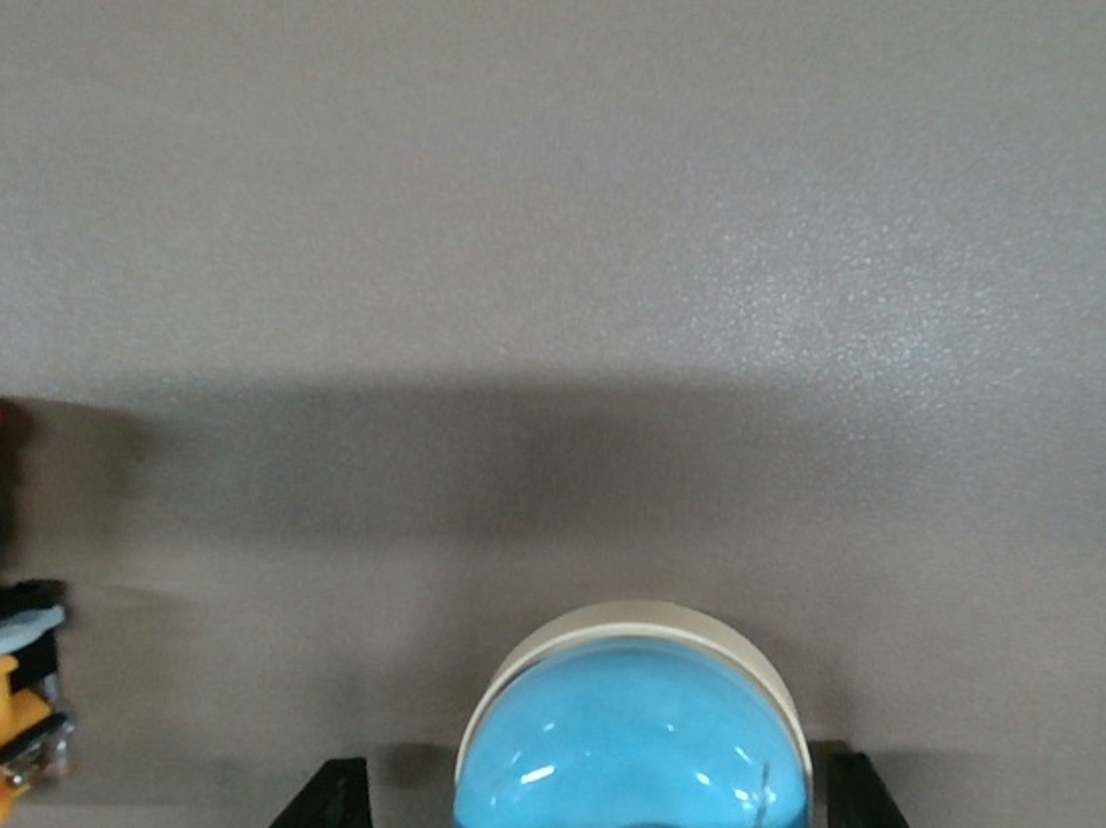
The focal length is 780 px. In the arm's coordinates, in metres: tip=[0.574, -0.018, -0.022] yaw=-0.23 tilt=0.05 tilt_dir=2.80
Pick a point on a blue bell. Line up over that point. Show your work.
Blue bell: at (635, 792)
Spot straight below the gripper: (597, 770)
Offset right in the image ≈ 0.011 m
Offset up in the image ≈ 0.021 m (measured parallel to the ground, though from here the point appears below the landing spot)
Image right, in the arm's axes = (cos(yaw), sin(yaw)) = (cos(-0.23), sin(-0.23)) = (0.974, -0.228)
Image up, in the arm's axes = (-sin(yaw), cos(yaw)) = (0.228, 0.974)
Move = offset right * image right + offset up * image up = 0.011 * (0.974, -0.228) + 0.021 * (0.228, 0.974) = (0.016, 0.018) m
New position = tip + move = (0.574, -0.018) + (0.016, 0.018) = (0.590, 0.000) m
Distance to move = sqrt(0.016^2 + 0.018^2) = 0.024 m
Lined up already (within 0.02 m)? 0.024 >= 0.02, so no
